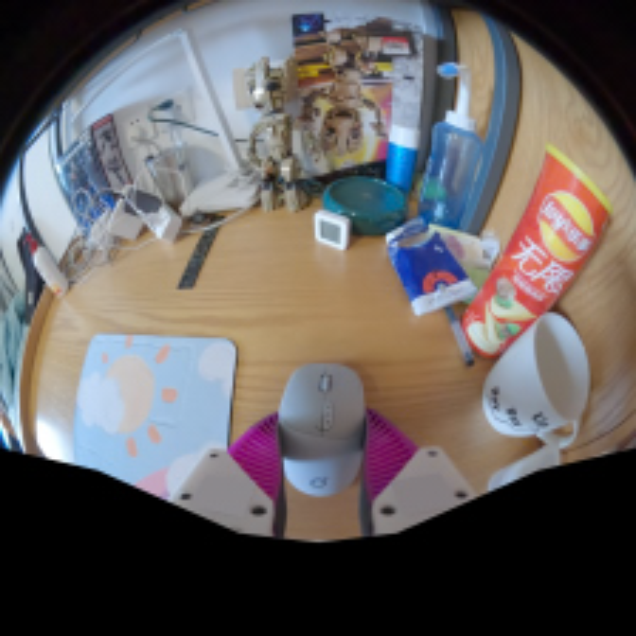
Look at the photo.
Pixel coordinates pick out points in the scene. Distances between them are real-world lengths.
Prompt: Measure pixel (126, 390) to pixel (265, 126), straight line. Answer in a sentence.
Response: A straight line from pixel (126, 390) to pixel (265, 126) would be 15.2 inches long.

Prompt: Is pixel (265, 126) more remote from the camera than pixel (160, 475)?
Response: Yep.

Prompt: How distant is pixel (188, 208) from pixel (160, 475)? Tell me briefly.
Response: Going straight from pixel (160, 475) to pixel (188, 208) covers 15.4 inches.

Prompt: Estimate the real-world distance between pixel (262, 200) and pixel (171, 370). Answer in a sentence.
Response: A straight line from pixel (262, 200) to pixel (171, 370) would be 10.8 inches long.

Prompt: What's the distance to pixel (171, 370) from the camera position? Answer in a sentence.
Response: Relative to the camera, pixel (171, 370) sits at a depth of 8.7 inches.

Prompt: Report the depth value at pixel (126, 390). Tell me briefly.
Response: The distance from the camera to pixel (126, 390) is 8.1 inches.

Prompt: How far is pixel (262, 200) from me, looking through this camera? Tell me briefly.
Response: The distance from the camera to pixel (262, 200) is 13.6 inches.

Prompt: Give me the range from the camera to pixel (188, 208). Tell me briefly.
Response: The camera is separated from pixel (188, 208) by 13.7 inches.

